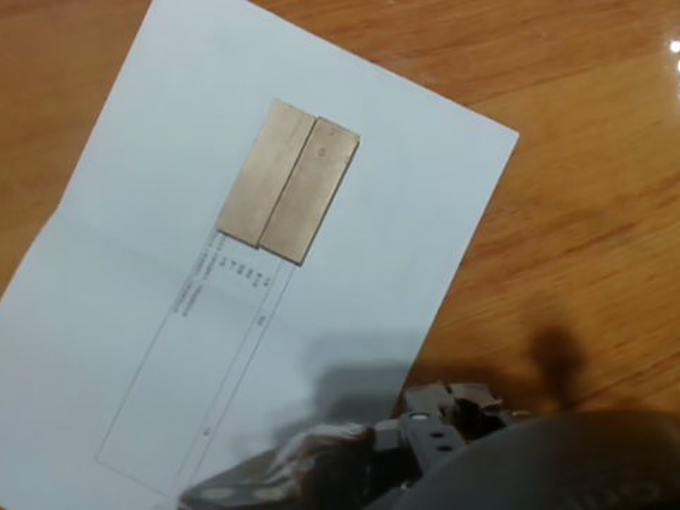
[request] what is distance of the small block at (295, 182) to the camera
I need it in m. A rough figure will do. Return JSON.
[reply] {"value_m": 0.34}
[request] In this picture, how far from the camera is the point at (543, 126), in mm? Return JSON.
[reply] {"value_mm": 355}
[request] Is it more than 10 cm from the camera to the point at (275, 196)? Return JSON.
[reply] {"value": true}
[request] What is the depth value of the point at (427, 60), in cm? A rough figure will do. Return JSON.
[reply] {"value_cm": 35}
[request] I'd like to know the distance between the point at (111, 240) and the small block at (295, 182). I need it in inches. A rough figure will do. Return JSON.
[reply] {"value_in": 4}
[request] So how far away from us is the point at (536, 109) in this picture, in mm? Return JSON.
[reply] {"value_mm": 355}
